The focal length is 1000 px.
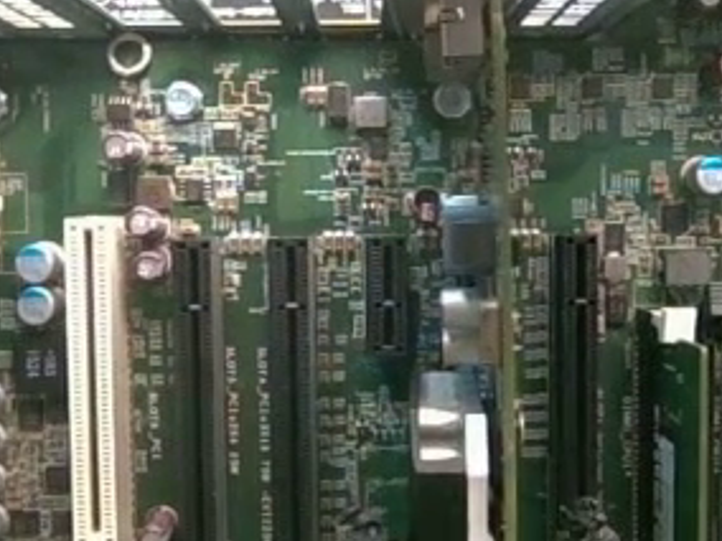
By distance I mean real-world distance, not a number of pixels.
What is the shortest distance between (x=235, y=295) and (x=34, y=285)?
1.66 inches

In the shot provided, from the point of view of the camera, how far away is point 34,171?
220 mm

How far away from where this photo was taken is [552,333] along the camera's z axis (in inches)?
8.60

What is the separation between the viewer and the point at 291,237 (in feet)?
0.721

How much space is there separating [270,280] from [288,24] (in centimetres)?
5.5

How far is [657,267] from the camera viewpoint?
22.0cm

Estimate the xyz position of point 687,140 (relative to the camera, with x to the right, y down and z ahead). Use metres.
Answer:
(0.073, -0.029, 0.218)

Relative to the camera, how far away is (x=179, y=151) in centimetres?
22.0

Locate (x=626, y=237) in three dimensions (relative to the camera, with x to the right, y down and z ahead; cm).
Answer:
(5.9, -0.7, 22.0)

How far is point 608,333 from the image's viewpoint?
22.1 centimetres

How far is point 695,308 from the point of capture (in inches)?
7.96

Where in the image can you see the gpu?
[453, 516]

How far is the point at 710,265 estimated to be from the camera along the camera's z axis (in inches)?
8.52

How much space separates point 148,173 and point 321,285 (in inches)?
1.76

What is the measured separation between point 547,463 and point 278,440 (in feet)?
0.196
